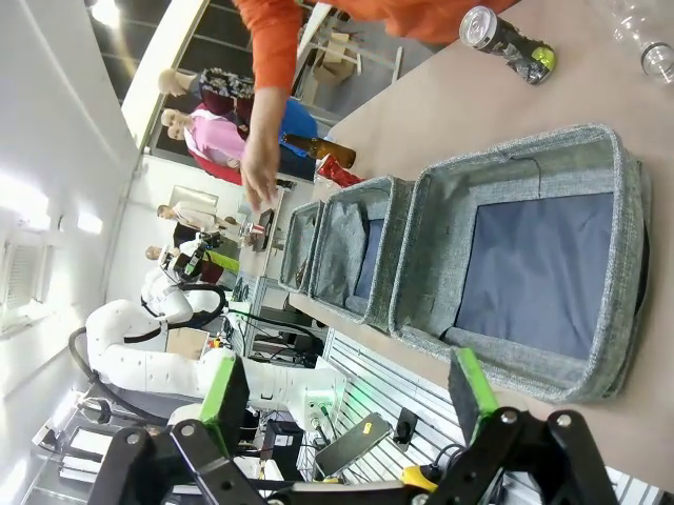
Prompt: i need the depth for pixel 272,264
Response: approximately 242 cm

Prompt: What distance separates pixel 531,21 from the camera?
Response: approximately 43 cm

Prompt: How much distance separates the camera from pixel 272,279?
Response: approximately 248 cm

Prompt: Pixel 219,407 is how far from the camera?
Response: approximately 11 cm

Prompt: Which object has the greater depth, pixel 329,64 or pixel 613,114?
Response: pixel 329,64

Prompt: In this image, is pixel 52,173 over 600 cm away from the camera?
Response: no

